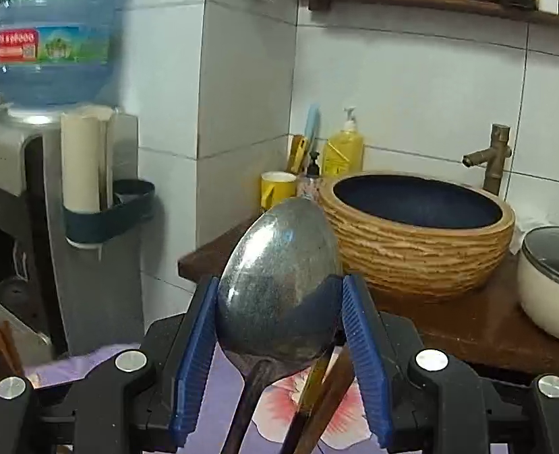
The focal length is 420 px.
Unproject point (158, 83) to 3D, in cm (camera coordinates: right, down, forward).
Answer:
(-24.0, -27.8, 75.8)

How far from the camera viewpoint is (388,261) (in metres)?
0.634

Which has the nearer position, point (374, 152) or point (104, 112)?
point (104, 112)

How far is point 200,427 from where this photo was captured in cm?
40.2

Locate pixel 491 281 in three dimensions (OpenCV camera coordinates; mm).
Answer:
(419, 118, 744)

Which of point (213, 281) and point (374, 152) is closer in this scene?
point (213, 281)

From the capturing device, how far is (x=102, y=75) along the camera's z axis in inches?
28.79

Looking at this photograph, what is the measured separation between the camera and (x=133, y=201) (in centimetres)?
72.6

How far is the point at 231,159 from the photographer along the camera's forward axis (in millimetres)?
879

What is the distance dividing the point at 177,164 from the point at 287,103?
0.396 meters

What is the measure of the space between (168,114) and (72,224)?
28.5 centimetres

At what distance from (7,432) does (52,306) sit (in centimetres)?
77.7

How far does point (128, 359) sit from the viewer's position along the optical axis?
0.081m

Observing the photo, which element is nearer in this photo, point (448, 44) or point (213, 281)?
point (213, 281)

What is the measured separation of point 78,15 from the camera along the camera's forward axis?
2.004 ft

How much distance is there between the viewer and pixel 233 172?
89.7 cm
